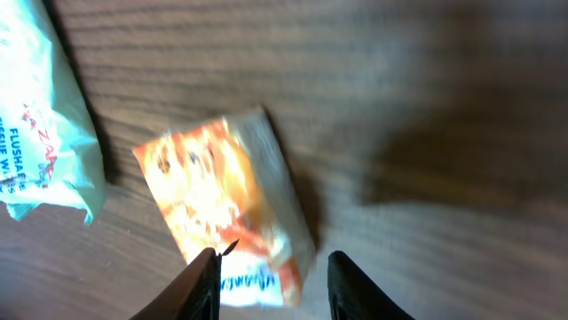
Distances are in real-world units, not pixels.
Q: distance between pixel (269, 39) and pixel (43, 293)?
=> about 35.4 cm
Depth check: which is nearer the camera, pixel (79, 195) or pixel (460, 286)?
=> pixel (460, 286)
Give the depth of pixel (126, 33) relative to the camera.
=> about 12.3 cm
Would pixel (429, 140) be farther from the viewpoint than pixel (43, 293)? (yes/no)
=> no
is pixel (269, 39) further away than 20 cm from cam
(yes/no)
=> no
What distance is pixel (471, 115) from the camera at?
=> about 8.4 cm
